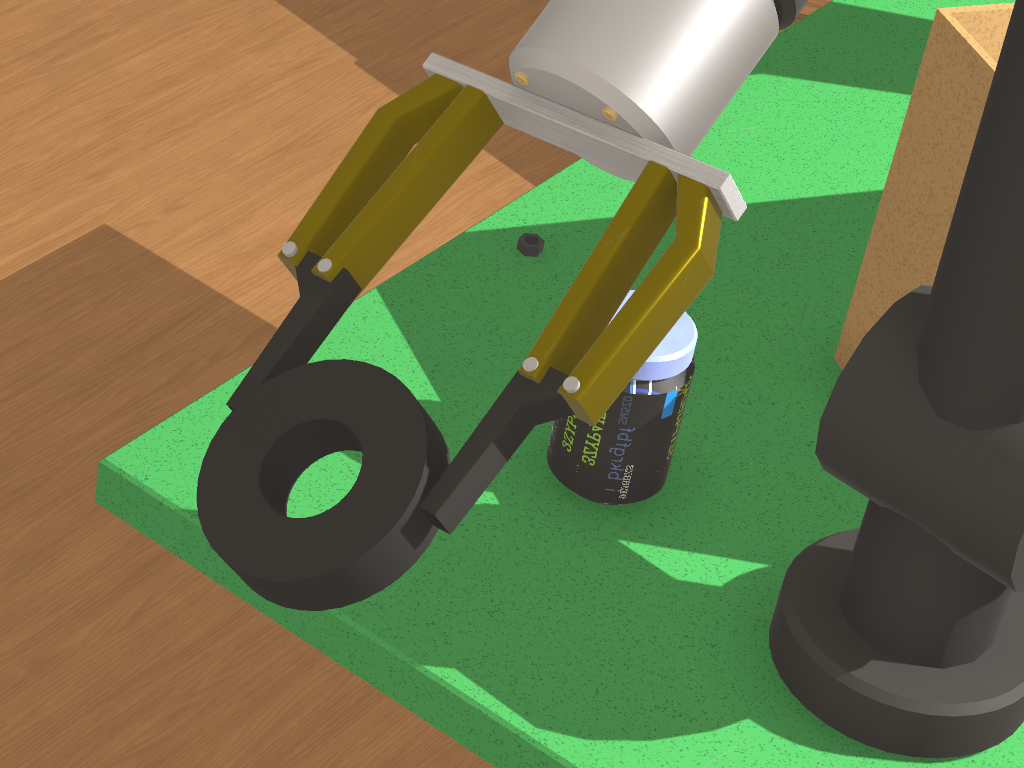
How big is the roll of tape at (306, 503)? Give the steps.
True span: about 7.1 cm
Edges: (236, 573), (414, 396)
Span in the image = sqrt((414 - 236)^2 + (573 - 396)^2) = 251 px
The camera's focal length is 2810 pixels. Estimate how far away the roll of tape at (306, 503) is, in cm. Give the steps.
Distance = focal length * true span / span in the image = 2810 * 7.1 / 251 = 79.5 cm
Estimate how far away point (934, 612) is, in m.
1.259
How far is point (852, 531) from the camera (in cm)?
134.7
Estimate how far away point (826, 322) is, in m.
1.542
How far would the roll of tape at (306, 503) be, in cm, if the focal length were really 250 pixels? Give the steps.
Distance = focal length * true span / span in the image = 250 * 7.1 / 251 = 7.1 cm
